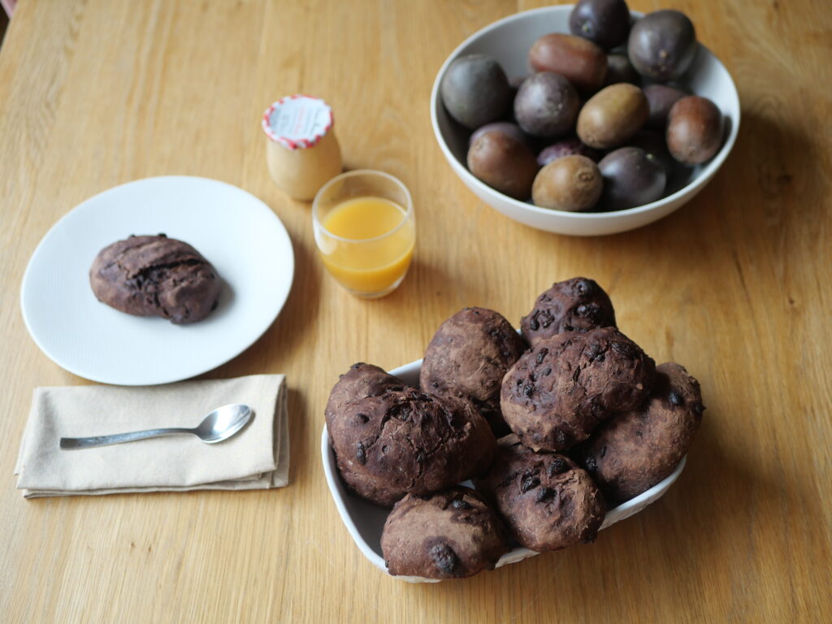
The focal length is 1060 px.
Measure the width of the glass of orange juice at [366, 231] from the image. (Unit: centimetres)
7.7 cm.
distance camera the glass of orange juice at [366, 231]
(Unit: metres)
0.825 m.
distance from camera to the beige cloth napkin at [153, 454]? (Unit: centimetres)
73.4 cm.
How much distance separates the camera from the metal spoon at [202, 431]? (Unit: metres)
0.743 m.
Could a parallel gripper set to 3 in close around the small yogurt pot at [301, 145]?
Yes.
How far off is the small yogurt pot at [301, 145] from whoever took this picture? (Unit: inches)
32.3 in.
